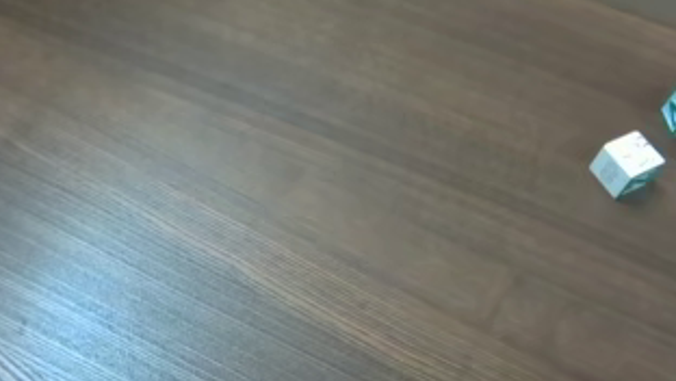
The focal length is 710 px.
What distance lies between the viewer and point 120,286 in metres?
0.457

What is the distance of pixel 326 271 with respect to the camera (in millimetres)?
477

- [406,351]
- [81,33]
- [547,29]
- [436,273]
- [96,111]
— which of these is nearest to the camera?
[406,351]

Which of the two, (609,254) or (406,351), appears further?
(609,254)

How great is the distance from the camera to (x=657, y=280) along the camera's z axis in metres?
0.495

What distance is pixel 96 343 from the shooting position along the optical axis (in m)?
0.435

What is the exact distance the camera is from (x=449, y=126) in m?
0.553

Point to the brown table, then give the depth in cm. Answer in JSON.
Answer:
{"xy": [113, 226], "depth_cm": 48.1}

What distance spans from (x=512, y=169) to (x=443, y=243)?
85mm

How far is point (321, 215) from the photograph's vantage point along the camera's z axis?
19.69 inches

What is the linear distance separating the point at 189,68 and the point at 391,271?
9.24 inches

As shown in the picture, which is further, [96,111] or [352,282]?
[96,111]

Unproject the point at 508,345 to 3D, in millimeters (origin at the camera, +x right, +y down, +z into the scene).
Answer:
(108, 100, 459)

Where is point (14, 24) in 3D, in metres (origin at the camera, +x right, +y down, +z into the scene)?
(-0.274, -0.141, 0.577)

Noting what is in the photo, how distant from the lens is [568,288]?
486 mm

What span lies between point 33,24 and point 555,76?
0.434 meters

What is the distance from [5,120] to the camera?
1.716 feet

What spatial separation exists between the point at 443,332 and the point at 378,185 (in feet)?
0.389
